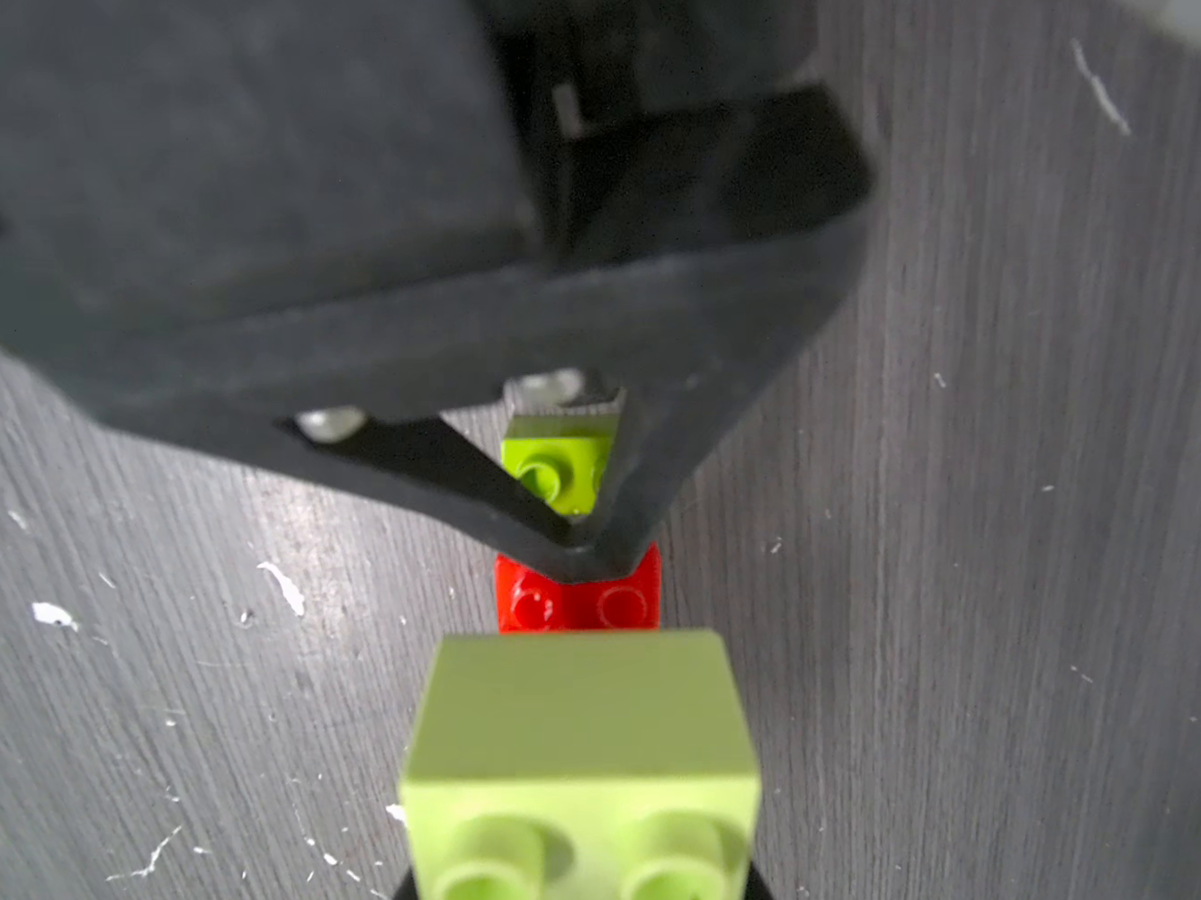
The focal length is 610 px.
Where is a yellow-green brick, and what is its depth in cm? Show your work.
Pixel: (579, 774)
Endpoints: (407, 825), (754, 825)
Span in the image = 754 - 407 = 347 px
Physical span ≈ 3.4 cm
Depth = focal length * physical span / span in the image = 610 * 3.4 / 347 = 6.0 cm
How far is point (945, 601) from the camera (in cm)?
16.4
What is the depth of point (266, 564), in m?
0.154
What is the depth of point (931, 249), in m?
0.136
